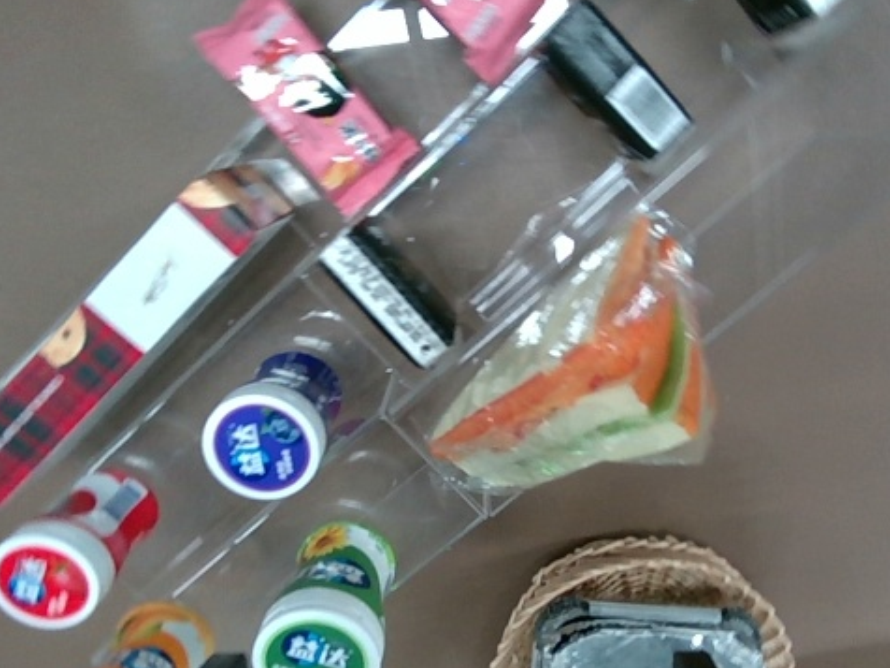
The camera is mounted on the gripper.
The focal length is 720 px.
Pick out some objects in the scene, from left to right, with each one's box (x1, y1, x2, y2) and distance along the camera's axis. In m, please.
1. blue-labeled white-capped bottle: [200, 352, 342, 500]; 0.340 m
2. wrapped sandwich: [430, 213, 716, 488]; 0.253 m

